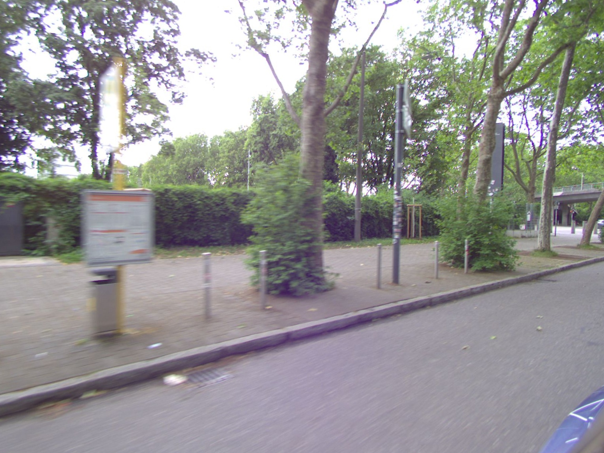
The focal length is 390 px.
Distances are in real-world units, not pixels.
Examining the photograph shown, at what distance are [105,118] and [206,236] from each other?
388 inches

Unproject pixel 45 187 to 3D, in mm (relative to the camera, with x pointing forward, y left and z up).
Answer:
(11021, 7610, 1093)

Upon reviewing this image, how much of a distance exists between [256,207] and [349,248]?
9.39 meters

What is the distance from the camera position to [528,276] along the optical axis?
11.6 metres

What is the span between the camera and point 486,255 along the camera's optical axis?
11.9m

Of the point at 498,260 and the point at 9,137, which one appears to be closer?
the point at 498,260

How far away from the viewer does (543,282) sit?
10899 millimetres

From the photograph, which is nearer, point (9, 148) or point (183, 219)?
point (183, 219)

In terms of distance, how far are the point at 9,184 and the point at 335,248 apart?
11453 mm

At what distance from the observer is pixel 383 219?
2312 cm

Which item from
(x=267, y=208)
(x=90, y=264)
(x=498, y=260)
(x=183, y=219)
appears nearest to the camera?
(x=90, y=264)

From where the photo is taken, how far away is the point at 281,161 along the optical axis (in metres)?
7.63

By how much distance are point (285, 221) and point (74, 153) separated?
23317 millimetres

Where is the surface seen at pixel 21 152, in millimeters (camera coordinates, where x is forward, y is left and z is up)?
(22208, 16834, 4280)

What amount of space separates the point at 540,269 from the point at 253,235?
372 inches

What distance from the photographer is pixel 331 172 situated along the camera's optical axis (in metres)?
33.8

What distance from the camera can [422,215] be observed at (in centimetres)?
2329

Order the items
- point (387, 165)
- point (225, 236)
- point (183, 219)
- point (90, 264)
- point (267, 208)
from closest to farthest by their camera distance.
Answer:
point (90, 264)
point (267, 208)
point (183, 219)
point (225, 236)
point (387, 165)

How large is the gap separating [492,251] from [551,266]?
327cm

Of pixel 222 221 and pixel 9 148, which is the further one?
pixel 9 148

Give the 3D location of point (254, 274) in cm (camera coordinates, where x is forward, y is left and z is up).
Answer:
(684, 84, -81)

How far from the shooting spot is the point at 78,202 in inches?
455

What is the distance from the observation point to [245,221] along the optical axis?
7.47 meters
